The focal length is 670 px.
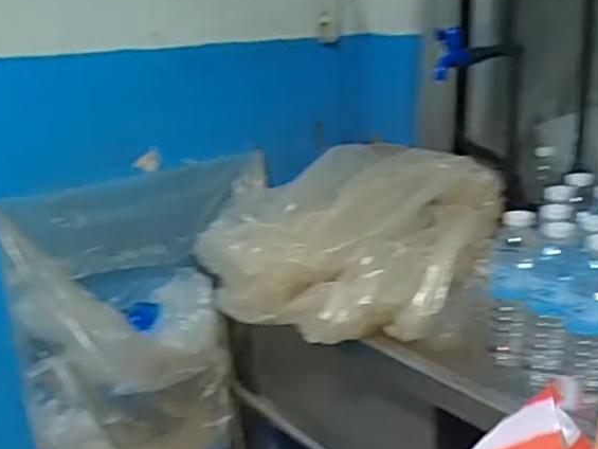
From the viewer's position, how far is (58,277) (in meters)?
1.297

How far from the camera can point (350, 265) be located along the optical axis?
99.7 cm

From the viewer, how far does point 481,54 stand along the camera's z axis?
1.198m

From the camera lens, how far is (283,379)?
1.293 meters

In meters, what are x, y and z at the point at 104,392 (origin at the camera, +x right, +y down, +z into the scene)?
(-0.369, 0.324, 1.278)

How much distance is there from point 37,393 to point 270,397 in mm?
468

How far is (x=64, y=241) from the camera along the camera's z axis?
138.9 cm

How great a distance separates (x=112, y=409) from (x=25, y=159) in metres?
0.523

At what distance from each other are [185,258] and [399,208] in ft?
2.097

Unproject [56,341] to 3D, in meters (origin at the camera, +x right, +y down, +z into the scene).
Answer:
(-0.455, 0.227, 1.286)

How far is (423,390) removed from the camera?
85.8 cm

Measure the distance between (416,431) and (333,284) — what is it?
0.261m

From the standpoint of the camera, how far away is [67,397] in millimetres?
1312

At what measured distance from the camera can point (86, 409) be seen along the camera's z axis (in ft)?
4.243

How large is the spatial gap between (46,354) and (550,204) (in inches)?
38.34

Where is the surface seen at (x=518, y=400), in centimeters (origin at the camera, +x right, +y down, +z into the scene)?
(26.6, 21.5, 77.8)

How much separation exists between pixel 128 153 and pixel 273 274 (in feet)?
2.153

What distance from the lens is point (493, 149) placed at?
1.607 metres
